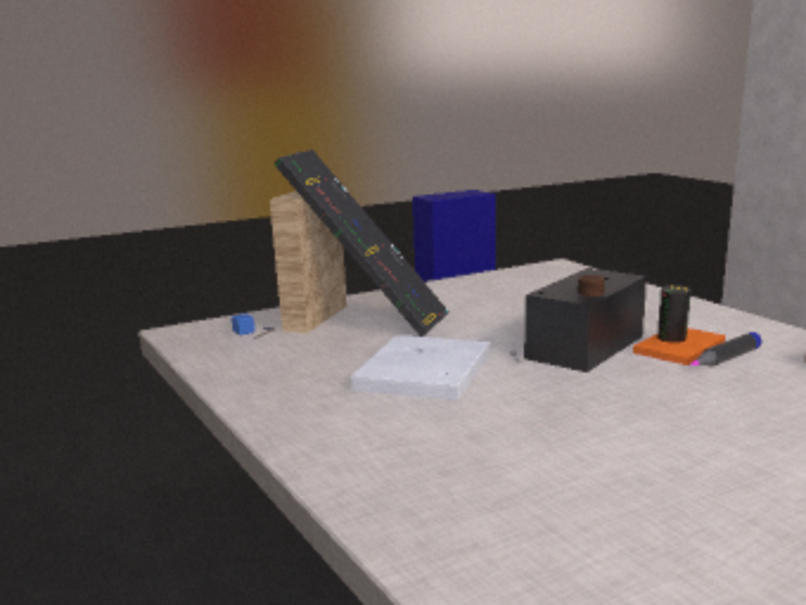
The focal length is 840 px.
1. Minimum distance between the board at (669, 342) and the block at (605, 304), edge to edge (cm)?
1.3
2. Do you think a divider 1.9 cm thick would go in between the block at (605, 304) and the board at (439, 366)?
Yes
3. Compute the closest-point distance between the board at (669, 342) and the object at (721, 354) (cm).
0.9
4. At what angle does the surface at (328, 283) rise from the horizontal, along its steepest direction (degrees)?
90
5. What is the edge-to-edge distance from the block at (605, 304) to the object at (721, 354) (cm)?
8.3
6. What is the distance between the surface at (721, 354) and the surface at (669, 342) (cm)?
6.4
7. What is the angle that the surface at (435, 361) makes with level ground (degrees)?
0
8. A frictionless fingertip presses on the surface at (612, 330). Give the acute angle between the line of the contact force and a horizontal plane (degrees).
0
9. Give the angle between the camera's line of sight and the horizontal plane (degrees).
16
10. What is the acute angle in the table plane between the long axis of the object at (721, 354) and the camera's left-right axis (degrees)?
37
